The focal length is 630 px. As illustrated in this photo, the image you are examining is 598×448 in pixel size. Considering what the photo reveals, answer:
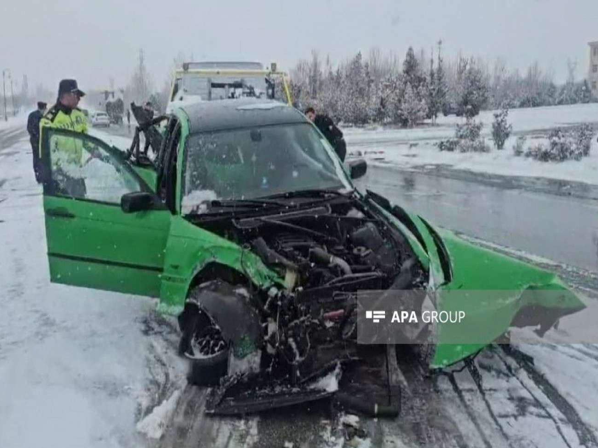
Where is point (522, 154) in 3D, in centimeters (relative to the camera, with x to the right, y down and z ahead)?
(683, -213, 1945)

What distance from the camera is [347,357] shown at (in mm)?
4052

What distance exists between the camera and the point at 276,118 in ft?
19.3

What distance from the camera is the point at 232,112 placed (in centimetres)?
594

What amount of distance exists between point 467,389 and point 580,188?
10.5 metres

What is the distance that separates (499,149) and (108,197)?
1867 centimetres

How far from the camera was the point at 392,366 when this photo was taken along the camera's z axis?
4171 mm

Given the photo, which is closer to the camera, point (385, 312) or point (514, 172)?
point (385, 312)

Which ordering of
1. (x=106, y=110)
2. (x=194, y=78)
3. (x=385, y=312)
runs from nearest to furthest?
1. (x=385, y=312)
2. (x=194, y=78)
3. (x=106, y=110)

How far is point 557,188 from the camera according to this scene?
44.6ft

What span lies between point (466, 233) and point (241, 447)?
237 inches

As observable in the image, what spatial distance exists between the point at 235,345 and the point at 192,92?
1025 cm

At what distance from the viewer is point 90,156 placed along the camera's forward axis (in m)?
5.39

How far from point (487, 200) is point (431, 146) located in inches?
527

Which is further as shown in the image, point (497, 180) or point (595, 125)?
point (595, 125)

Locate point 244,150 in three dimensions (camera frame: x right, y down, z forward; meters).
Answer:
(-0.47, -0.64, 5.45)

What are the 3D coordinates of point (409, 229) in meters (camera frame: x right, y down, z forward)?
(0.83, 0.04, 4.76)

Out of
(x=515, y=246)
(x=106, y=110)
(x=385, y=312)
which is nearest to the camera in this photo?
(x=385, y=312)

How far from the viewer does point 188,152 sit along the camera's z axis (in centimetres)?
539

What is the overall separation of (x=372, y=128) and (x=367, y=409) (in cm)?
4058

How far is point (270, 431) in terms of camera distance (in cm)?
377

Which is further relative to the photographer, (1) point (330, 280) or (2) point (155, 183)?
(2) point (155, 183)

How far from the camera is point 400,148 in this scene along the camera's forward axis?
26.0 meters
